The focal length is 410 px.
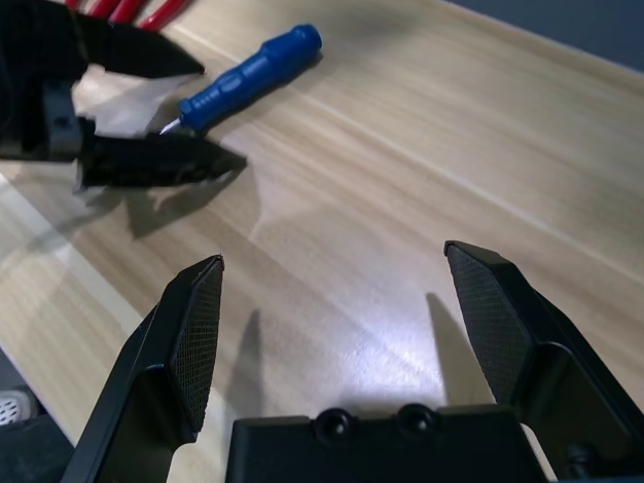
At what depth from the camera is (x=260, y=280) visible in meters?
0.202

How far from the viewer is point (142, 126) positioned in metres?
0.247

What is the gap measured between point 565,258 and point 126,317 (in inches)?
8.50

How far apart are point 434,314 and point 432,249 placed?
31 mm

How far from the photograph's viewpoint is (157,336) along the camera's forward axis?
8.7 cm

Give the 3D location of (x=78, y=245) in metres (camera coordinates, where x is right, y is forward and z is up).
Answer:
(-0.136, 0.223, -0.002)

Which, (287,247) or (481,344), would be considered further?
(287,247)

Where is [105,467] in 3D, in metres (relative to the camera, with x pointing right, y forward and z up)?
(-0.035, 0.064, -0.036)

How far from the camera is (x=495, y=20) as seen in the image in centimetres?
23.3

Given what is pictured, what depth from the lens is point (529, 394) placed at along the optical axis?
0.087m

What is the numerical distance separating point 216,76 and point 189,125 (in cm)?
4.4

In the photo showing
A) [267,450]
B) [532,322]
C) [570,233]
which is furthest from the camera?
[570,233]

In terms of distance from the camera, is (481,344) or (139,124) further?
(139,124)

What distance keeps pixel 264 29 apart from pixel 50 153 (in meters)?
0.156

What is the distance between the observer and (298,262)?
203 mm

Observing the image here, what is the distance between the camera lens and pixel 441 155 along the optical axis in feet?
0.692

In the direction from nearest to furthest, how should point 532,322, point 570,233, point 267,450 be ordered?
point 267,450, point 532,322, point 570,233

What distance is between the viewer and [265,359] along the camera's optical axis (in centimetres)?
18.9

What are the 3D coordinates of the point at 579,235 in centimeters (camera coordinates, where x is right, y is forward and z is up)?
(12.0, 19.0, 0.3)

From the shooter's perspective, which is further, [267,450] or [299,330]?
[299,330]

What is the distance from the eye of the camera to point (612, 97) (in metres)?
0.210

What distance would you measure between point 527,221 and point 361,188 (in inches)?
3.20

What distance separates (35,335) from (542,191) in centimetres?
27.0
